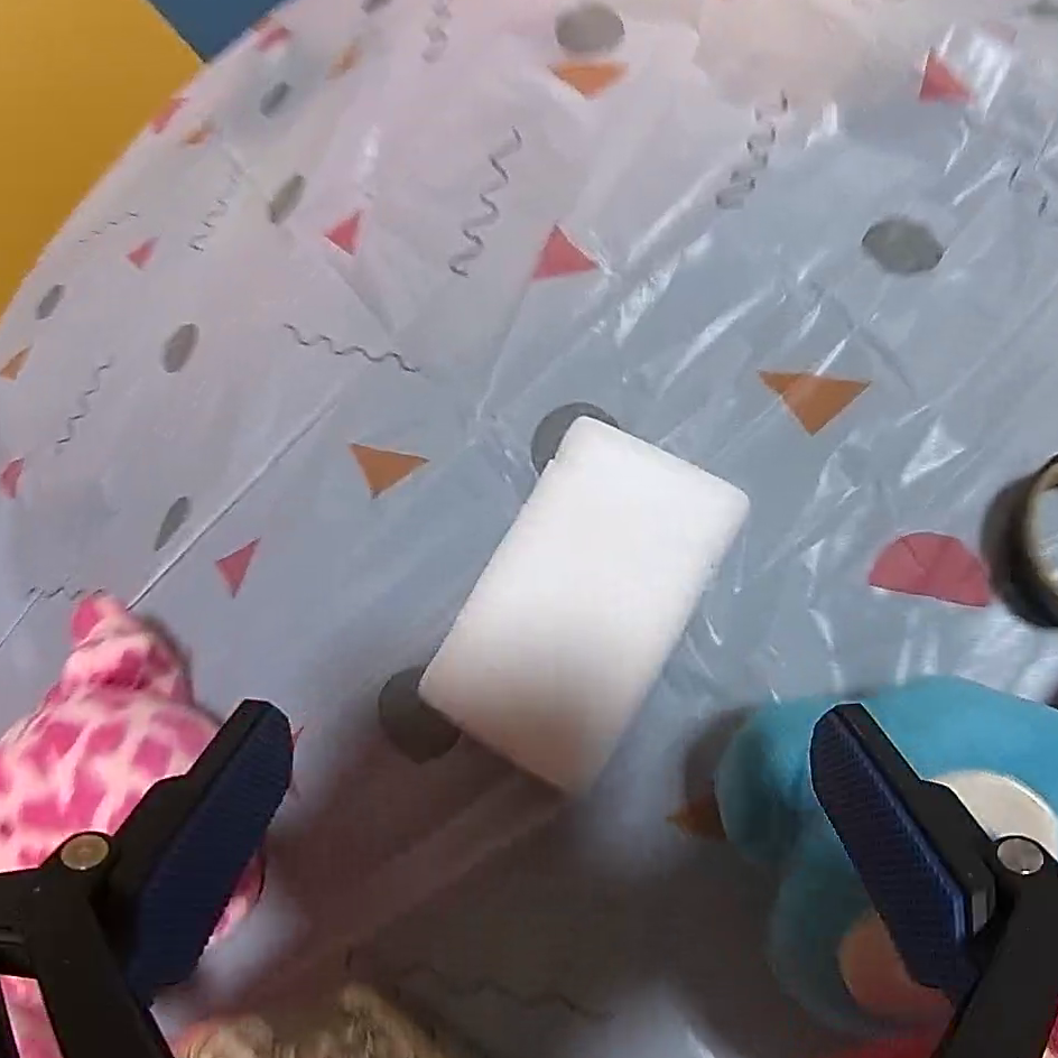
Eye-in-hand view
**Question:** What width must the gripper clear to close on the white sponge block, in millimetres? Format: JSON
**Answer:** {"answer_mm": 55}

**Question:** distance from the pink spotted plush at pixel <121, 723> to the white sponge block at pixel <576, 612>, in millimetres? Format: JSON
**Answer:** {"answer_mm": 141}

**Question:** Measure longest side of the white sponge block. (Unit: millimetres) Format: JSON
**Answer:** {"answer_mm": 91}

